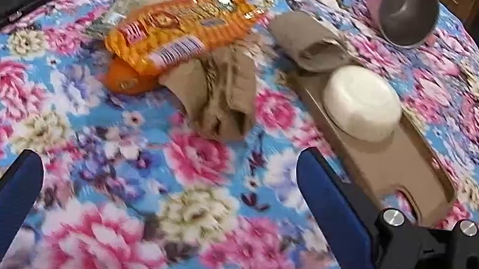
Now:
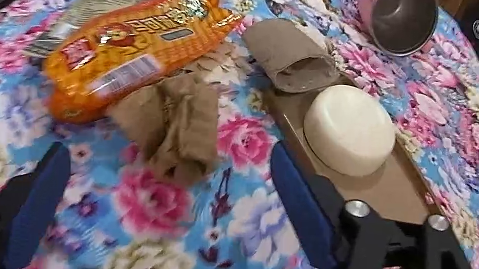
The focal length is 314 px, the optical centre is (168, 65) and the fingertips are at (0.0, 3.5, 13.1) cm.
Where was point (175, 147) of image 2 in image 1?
[223, 102]
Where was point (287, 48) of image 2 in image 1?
[306, 33]
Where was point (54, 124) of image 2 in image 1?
[108, 96]
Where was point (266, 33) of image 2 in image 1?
[288, 22]
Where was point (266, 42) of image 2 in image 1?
[288, 29]
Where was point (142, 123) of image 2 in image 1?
[190, 89]
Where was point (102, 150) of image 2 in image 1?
[153, 116]
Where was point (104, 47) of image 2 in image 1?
[155, 29]
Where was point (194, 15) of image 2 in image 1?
[225, 9]
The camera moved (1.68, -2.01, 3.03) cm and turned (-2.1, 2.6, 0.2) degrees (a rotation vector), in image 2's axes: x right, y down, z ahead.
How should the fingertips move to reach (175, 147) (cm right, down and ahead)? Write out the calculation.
In image 1: (223, 102)
Lens distortion: small
With the camera's turn undone = (223, 102) rotated by (2.1, -2.6, -0.2) degrees = (208, 90)
Disparity in y = 90 - 147 = -57 px
Pixels from centre = 90 - 65 = 25 px
Depth = (focal length × move down - pixels from centre × move ahead) / disparity = (314 × (-2.01) - 25 × 3.03) / (-57) = (-631.14 - 75.75) / (-57) = -706.89 / (-57) = 12.4 cm
Right of the camera = (x - centre x) × depth / focal length = (175 - 168) × 12.4 / 314 = 0.3 cm
Down from the camera = (y - centre y) × depth / focal length = (147 - 65) × 12.4 / 314 = 3.2 cm
Offset = (right, down, depth) - fingertips = (0.3, 3.2, 12.4) - (0.0, 3.5, 13.1) = (0.3, -0.3, -0.7) cm
Would closing now pinch that exact spot? yes
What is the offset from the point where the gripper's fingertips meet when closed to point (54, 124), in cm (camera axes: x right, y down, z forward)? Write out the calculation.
In image 1: (108, 96)
Lens distortion: too large to triangulate
Depth ≈ 16.3 cm
Right of the camera ≈ -6.3 cm
Down from the camera ≈ 3.3 cm
Offset = (right, down, depth) - fingertips = (-6.3, 3.3, 16.3) - (0.0, 3.5, 13.1) = (-6.3, -0.2, 3.2) cm
Would closing now pinch that exact spot? no
